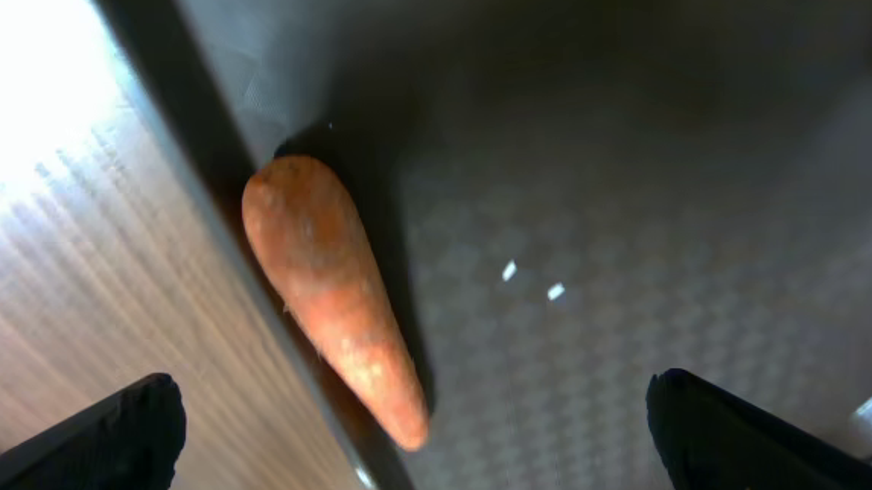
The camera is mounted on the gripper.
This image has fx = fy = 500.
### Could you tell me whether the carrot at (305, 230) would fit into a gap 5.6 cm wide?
yes

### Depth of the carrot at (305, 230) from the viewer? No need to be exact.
12 cm

